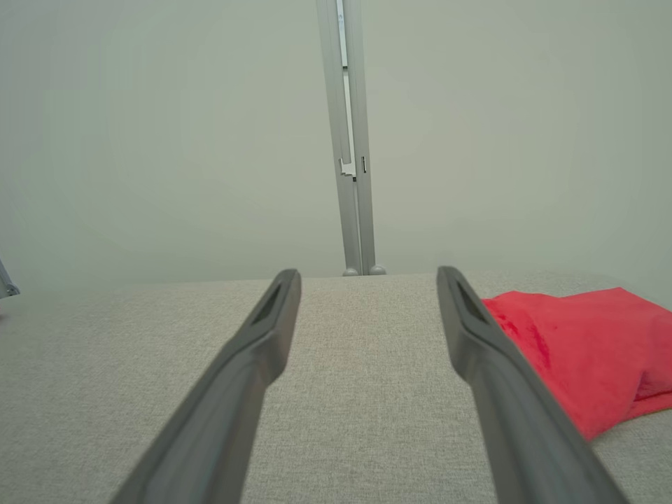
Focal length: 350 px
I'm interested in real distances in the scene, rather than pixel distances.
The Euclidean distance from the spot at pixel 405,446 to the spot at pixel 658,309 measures 31.0 cm.
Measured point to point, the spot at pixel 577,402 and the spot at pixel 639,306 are 18.7 cm apart.
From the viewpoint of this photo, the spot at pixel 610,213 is 71.1 cm away.
